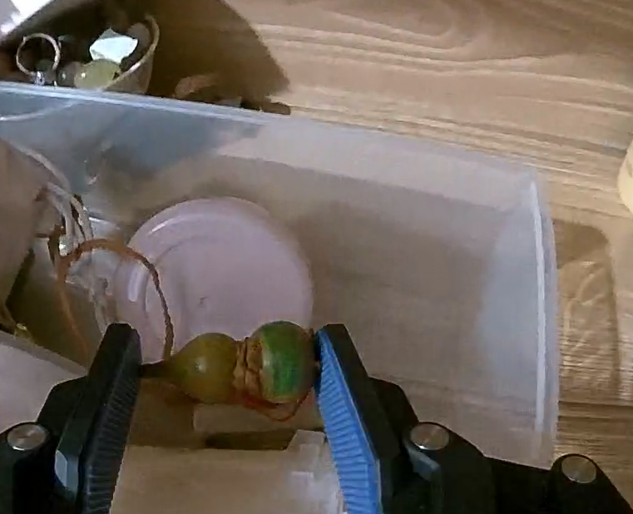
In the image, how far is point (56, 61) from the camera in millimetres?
194

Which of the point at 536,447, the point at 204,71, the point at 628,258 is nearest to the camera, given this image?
the point at 536,447

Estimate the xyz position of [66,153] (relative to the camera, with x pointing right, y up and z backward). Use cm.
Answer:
(-9.7, 4.0, -18.2)

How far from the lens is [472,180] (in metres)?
0.15

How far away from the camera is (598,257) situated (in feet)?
0.70

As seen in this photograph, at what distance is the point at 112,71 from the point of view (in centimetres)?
19.7

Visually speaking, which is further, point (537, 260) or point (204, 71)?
point (204, 71)

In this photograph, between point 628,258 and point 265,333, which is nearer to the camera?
point 265,333

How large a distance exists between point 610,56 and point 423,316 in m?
0.17

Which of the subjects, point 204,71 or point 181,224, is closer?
point 181,224

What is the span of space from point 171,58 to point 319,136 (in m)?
0.15

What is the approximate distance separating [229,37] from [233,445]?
20.8cm

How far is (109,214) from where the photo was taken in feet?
0.66

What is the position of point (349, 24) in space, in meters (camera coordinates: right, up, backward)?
(0.020, 0.113, -0.234)

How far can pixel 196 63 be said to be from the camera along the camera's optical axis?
26.3cm

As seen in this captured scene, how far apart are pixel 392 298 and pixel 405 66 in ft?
0.41

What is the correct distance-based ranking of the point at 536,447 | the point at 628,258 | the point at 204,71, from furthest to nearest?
1. the point at 204,71
2. the point at 628,258
3. the point at 536,447

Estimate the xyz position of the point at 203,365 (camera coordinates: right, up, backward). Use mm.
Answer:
(-24, -24, -109)

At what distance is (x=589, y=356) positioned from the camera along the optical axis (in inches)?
7.30

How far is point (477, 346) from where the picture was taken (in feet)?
0.55

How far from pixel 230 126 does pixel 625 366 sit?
18.1 centimetres

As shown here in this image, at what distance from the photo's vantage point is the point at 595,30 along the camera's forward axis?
20.7 centimetres

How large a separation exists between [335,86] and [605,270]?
166 mm
